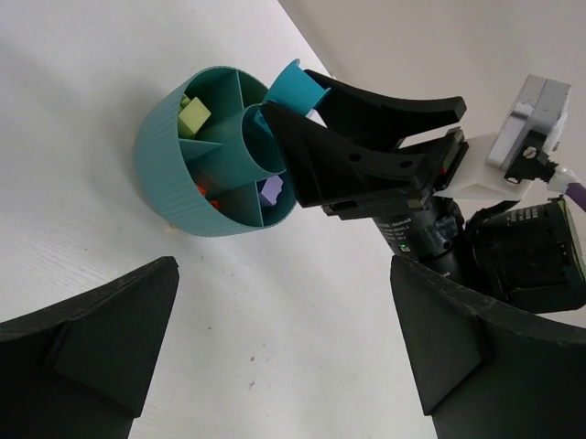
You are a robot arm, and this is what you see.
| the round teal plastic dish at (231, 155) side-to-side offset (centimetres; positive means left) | 4.7 |
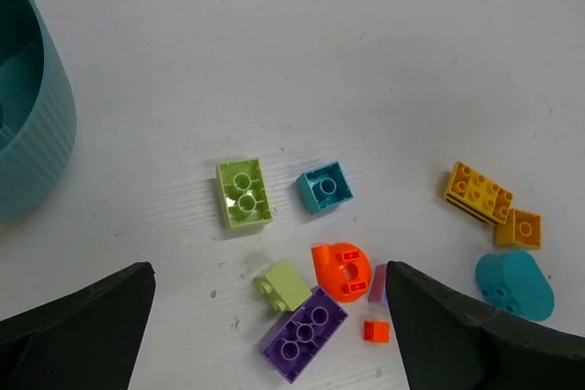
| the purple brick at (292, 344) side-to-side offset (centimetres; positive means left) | -1.3 |
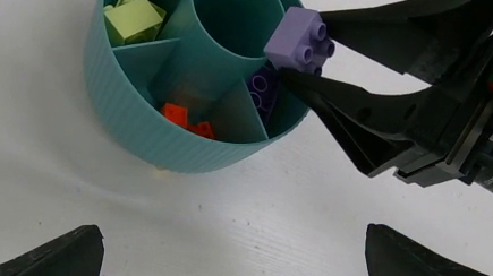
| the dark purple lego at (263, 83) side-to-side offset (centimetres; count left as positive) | -1.8 |
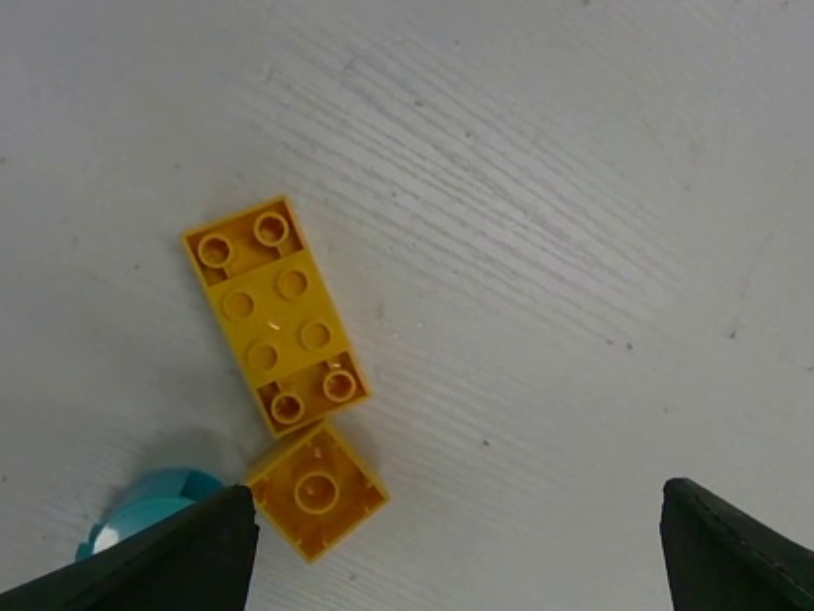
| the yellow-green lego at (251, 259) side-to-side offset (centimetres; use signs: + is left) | 6.0 |
